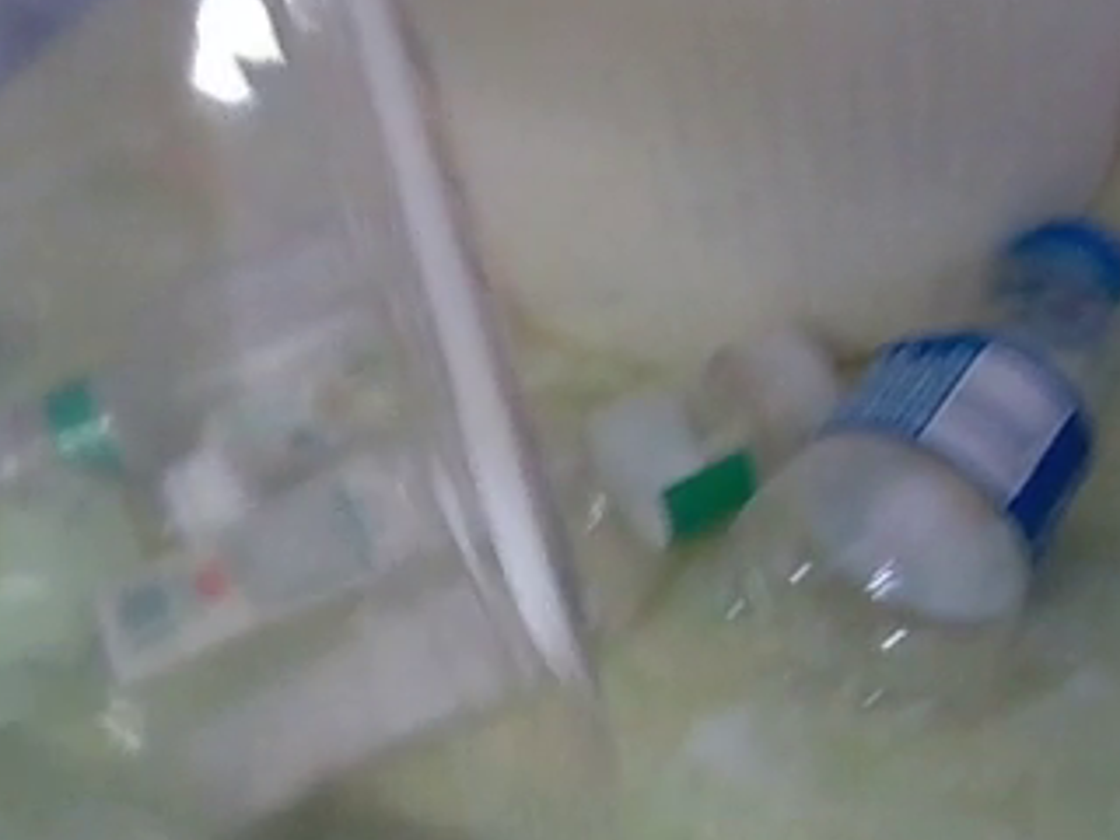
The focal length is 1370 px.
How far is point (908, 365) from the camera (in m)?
0.325
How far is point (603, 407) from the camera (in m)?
0.415
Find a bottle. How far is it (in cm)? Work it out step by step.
Location: (922, 509)
Endpoints: (877, 362), (1065, 501)
Size in the image = √((1065 - 877)² + (501 - 362)²) = 234 px
Actual size ≈ 5.2 cm
Distance = focal length · actual size / size in the image = 1370 · 5.2 / 234 = 30.4 cm
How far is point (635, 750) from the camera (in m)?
0.345
